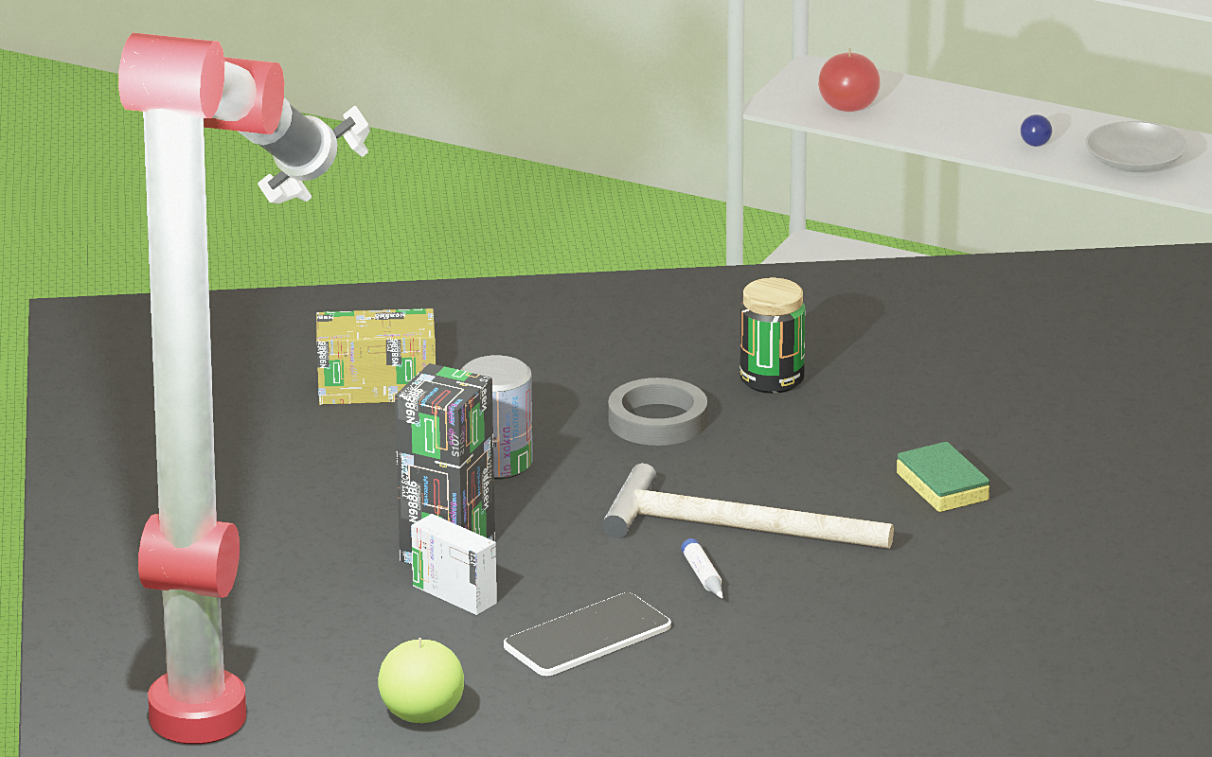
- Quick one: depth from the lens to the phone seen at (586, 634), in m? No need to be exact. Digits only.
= 4.8
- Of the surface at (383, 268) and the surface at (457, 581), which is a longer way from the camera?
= surface at (383, 268)
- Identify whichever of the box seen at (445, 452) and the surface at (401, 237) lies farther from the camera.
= surface at (401, 237)
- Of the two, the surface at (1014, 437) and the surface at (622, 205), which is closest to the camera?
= surface at (1014, 437)
